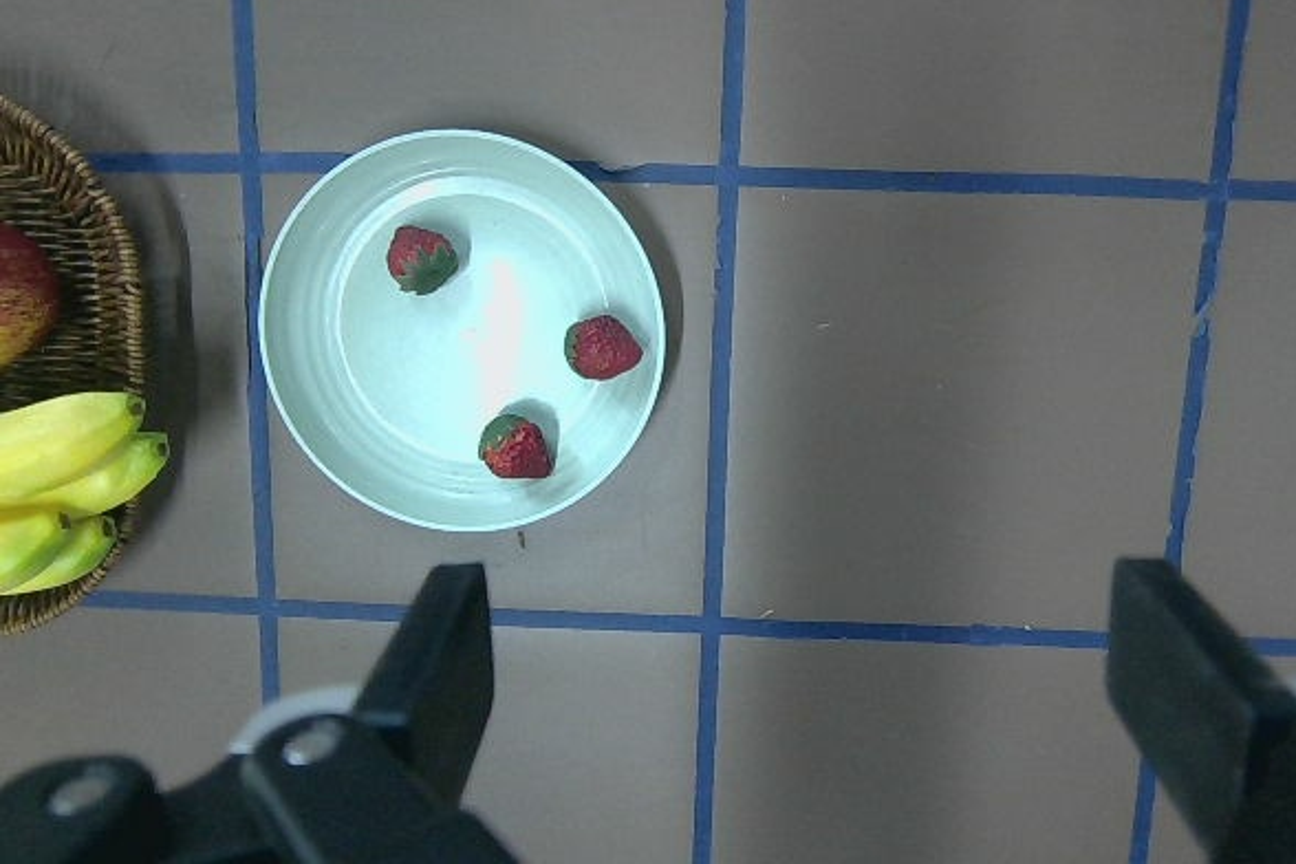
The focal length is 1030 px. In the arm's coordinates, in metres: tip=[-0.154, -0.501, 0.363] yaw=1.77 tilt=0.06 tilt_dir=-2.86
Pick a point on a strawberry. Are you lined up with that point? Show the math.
Strawberry: at (424, 263)
Where the gripper would land: (766, 303)
Error right in the picture ~ -0.160 m
Error up in the picture ~ 0.025 m
Picture right, in the arm's axes = (cos(yaw), sin(yaw)) = (cos(1.77), sin(1.77)) = (-0.198, 0.980)
Picture up, in the arm's axes = (-sin(yaw), cos(yaw)) = (-0.980, -0.198)
Move = error right * picture right + error up * picture up = -0.160 * (-0.198, 0.980) + 0.025 * (-0.980, -0.198) = (0.007, -0.162) m
Goal = tip + move = (-0.154, -0.501) + (0.007, -0.162) = (-0.147, -0.663) m
Length of the move = sqrt(0.007**2 + (-0.162)**2) = 0.162 m
Lined up (within 0.02 m)? 0.162 >= 0.02, so no
